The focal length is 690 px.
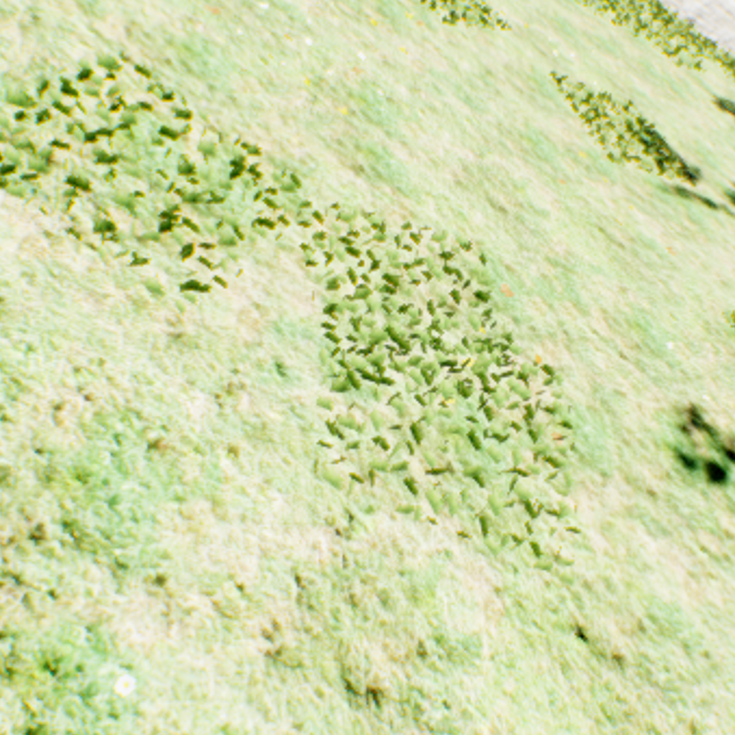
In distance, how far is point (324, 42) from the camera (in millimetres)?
6050

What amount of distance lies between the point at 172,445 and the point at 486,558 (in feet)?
5.29

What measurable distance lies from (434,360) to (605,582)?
159cm

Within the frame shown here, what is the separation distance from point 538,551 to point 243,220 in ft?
8.38

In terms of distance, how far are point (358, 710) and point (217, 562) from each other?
816 millimetres

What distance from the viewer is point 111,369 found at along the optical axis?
3.30 meters

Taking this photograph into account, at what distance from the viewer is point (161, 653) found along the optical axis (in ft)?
8.77

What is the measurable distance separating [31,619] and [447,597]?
169 cm

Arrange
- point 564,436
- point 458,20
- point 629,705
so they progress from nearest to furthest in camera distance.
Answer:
point 629,705, point 564,436, point 458,20

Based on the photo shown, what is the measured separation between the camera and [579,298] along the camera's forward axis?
537cm

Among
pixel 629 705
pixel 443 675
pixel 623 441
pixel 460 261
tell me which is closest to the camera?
pixel 443 675

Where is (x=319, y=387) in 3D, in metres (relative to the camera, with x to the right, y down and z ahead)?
(-0.23, 0.10, 3.73)

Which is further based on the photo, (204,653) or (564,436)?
(564,436)

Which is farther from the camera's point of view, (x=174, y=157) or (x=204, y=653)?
(x=174, y=157)

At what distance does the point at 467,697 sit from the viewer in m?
3.02

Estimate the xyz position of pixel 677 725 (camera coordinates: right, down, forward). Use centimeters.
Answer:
(157, 180, 335)

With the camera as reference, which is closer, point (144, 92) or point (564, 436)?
point (564, 436)

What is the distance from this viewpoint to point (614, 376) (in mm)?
4930

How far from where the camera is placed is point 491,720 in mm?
2996

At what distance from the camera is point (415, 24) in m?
7.18

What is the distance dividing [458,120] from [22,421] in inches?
185

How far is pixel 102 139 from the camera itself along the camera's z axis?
13.7 feet

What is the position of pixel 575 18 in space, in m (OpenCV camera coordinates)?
(3.18, -5.31, 10.10)
